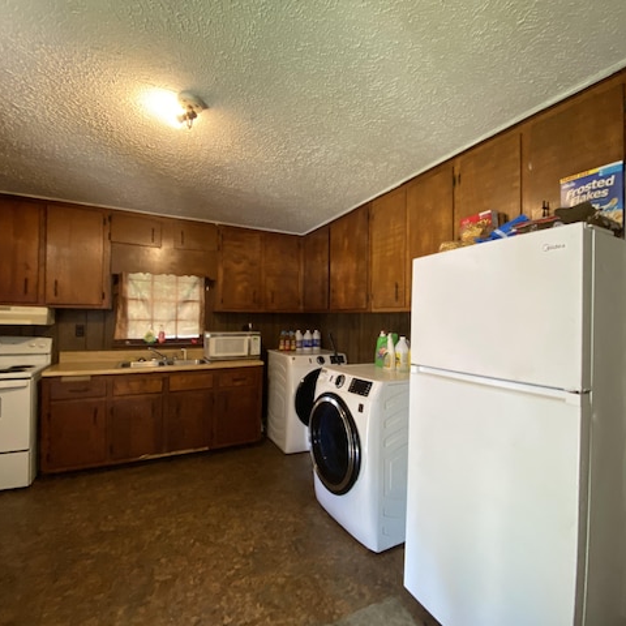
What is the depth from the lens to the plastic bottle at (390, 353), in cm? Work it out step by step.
Edge pixels: (389, 332), (390, 369)
Actual size across the line of sight ≈ 26.2 cm
Size in the image = √((390 - 389)² + (369 - 332)²) = 37 px
Focal length ≈ 350 px
Depth = focal length · actual size / size in the image = 350 · 26.2 / 37 = 247.8 cm
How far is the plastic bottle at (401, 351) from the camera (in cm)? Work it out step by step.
Edge pixels: (402, 336), (402, 370)
Actual size across the line of sight ≈ 24.1 cm
Size in the image = 370 - 336 = 34 px
Depth = focal length · actual size / size in the image = 350 · 24.1 / 34 = 248.1 cm
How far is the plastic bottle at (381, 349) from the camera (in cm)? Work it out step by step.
Edge pixels: (383, 330), (379, 366)
Actual size across the line of sight ≈ 27.6 cm
Size in the image = √((383 - 379)² + (366 - 330)²) = 36 px
Depth = focal length · actual size / size in the image = 350 · 27.6 / 36 = 268.3 cm
